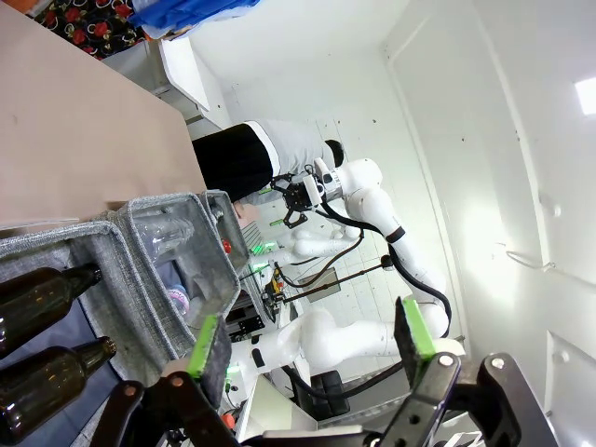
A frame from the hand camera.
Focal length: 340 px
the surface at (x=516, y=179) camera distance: 2.49 meters
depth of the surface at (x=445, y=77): 2.95 meters
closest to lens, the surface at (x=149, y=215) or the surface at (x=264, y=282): The surface at (x=149, y=215)
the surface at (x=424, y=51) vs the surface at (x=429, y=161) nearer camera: The surface at (x=424, y=51)
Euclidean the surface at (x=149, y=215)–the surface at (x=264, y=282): 1.75 meters
